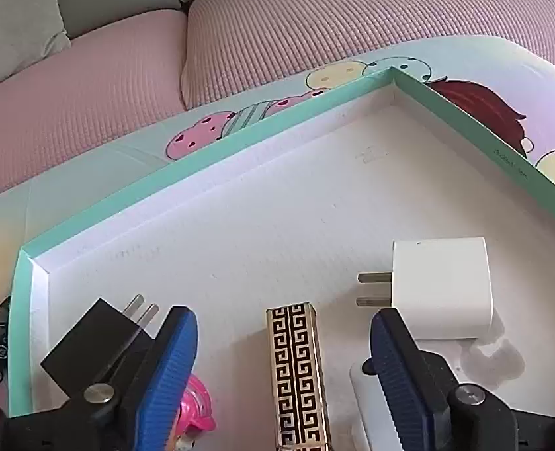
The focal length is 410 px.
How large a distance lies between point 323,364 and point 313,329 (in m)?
0.018

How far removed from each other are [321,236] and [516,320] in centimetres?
11.1

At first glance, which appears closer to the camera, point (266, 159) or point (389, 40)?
point (266, 159)

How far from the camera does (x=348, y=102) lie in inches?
10.41

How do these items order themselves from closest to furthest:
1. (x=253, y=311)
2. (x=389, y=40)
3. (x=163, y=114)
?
(x=253, y=311)
(x=389, y=40)
(x=163, y=114)

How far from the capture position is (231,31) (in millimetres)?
483

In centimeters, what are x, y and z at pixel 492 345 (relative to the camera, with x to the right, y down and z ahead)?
(9.4, 5.3, 15.5)

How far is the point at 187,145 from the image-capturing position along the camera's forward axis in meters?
0.315

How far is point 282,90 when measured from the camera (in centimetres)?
33.7

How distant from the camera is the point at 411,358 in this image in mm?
86

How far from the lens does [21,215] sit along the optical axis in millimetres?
319

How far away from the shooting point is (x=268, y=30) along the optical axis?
0.449 metres

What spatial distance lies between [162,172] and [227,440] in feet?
0.540

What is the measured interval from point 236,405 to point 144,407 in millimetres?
105

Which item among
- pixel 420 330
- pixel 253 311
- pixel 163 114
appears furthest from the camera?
pixel 163 114

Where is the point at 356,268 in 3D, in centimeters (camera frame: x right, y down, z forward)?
(3.9, 2.2, 20.2)

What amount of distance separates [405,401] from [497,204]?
0.526ft

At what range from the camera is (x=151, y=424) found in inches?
3.01

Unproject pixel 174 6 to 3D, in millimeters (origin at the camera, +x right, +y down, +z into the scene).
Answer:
(-235, -492, 805)

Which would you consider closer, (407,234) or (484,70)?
(407,234)

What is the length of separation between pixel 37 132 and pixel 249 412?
452 millimetres

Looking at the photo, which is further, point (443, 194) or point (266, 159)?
point (266, 159)

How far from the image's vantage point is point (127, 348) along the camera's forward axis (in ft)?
0.574
